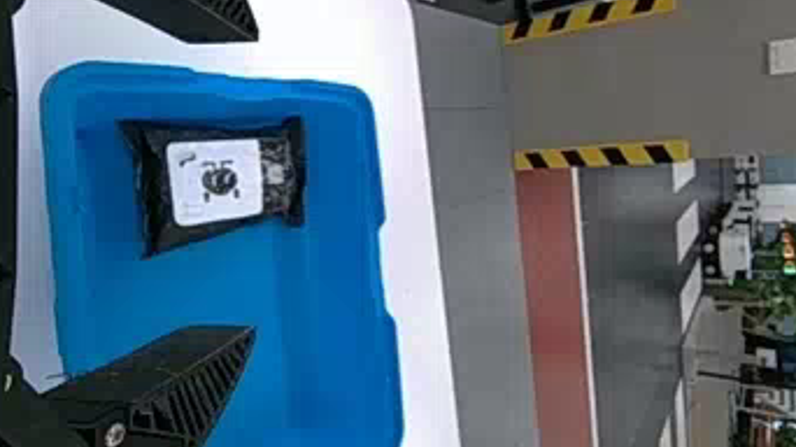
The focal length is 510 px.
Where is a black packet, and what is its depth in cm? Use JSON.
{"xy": [208, 194], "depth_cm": 33.8}
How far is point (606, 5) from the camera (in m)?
2.197
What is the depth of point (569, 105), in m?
2.332
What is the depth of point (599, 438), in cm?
351.7
